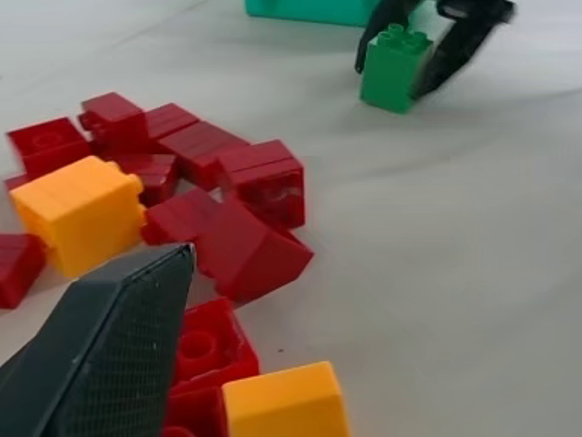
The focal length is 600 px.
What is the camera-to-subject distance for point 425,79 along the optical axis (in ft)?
1.167

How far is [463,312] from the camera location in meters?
0.220

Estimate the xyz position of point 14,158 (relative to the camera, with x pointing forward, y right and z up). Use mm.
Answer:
(340, -149, 33)

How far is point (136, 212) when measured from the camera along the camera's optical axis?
0.259 m

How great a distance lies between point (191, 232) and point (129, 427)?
17.5 centimetres

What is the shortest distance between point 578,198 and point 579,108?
11.0 centimetres

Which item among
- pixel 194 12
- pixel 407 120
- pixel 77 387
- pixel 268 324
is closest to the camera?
pixel 77 387

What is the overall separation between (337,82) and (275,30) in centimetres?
11.3

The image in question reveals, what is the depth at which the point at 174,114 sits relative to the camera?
1.035 ft

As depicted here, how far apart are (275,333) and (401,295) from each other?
5.2 centimetres

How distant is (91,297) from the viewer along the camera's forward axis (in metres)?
0.076

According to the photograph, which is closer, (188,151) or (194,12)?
(188,151)

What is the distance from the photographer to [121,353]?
7.2 centimetres

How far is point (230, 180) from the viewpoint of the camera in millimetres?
257

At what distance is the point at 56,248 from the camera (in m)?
0.242

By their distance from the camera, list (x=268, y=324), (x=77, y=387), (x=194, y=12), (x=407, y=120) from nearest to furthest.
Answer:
(x=77, y=387), (x=268, y=324), (x=407, y=120), (x=194, y=12)

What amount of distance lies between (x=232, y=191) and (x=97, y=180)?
5.4 cm

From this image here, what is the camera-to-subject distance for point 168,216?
0.253 meters

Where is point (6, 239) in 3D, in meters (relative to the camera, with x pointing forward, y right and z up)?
(0.252, -0.114, -0.009)

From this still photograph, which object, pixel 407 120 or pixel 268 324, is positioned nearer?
pixel 268 324

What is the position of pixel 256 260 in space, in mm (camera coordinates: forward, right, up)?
(226, -13, -16)

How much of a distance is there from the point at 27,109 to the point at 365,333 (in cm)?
28.1

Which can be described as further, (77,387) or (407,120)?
(407,120)
